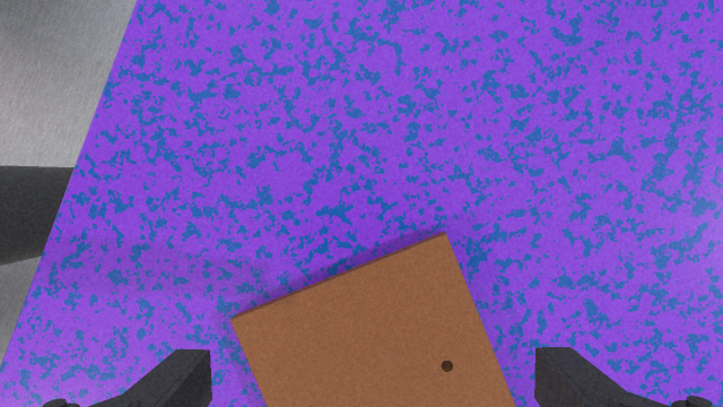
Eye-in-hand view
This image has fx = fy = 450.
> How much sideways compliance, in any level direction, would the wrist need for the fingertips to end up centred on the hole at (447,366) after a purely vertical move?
42 mm
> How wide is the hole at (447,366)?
5 mm
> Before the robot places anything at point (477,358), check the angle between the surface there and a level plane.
0°
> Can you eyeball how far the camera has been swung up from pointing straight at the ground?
4°
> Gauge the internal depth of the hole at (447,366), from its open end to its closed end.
4 mm
